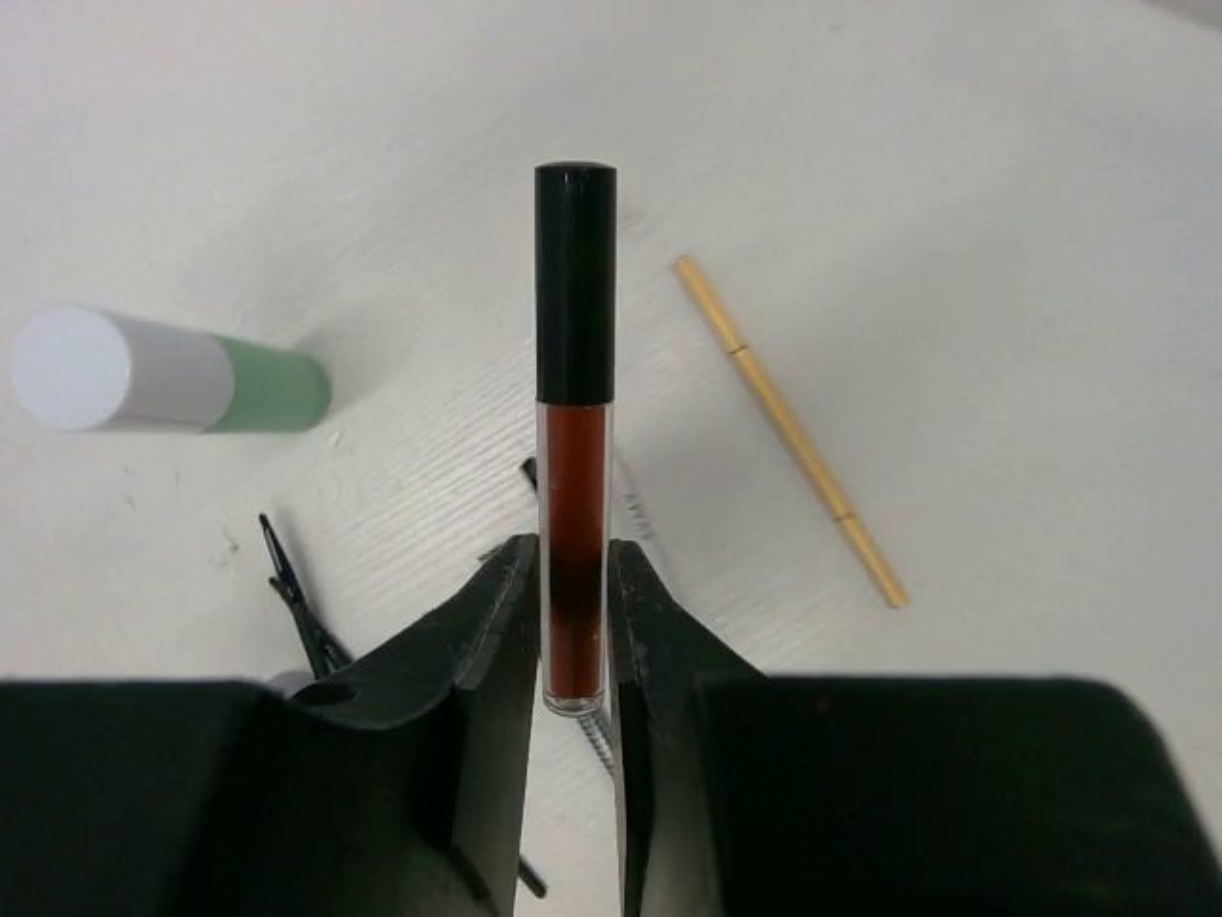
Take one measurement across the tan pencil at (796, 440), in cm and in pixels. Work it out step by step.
True size ≈ 15.7 cm
Opposite edges: (681, 259), (902, 605)
Size in pixels = √((902 − 681)² + (605 − 259)²) = 411 px
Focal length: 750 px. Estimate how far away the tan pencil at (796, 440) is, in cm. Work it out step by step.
Depth = focal length × true size / size in pixels = 750 × 15.7 / 411 = 28.6 cm
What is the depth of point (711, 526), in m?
0.290
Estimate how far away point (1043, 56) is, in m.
0.281
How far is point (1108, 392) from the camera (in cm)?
28.2
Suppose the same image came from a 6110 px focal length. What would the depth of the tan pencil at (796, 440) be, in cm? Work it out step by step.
Depth = focal length × true size / size in pixels = 6110 × 15.7 / 411 = 233.4 cm
